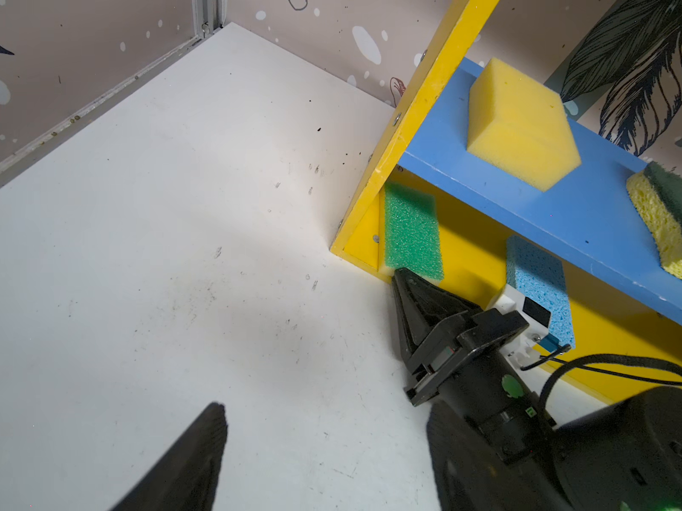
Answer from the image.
the spot at <492, 213> depth estimate (inches) = 8.4
extra depth of the spot at <33, 193> over the spot at <546, 150> (inches) = 1.3
nearer item, the spot at <189, 122> vs the spot at <103, 446> = spot at <103, 446>
